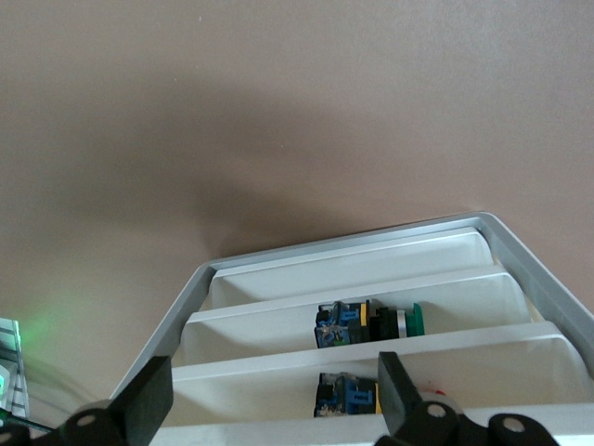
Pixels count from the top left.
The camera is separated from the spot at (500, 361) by 19.2 centimetres.
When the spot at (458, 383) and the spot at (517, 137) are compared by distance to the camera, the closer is the spot at (458, 383).
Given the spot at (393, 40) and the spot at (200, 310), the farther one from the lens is the spot at (200, 310).
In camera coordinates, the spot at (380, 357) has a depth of 14.4 centimetres.
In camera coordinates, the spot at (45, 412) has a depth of 53.6 centimetres.
